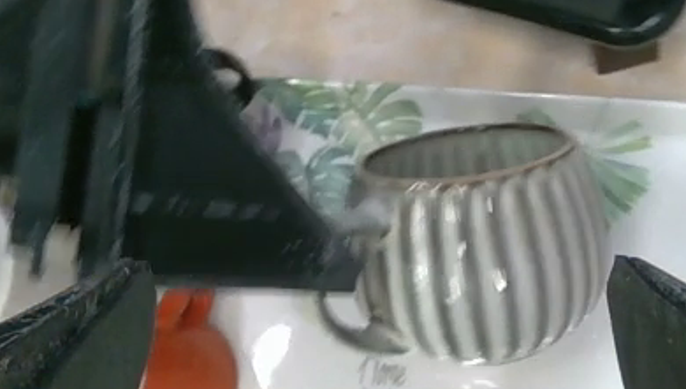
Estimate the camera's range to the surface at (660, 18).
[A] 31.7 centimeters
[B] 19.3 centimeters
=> A
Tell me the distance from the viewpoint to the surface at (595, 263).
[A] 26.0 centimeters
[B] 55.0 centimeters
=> A
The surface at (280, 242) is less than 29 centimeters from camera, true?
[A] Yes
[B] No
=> A
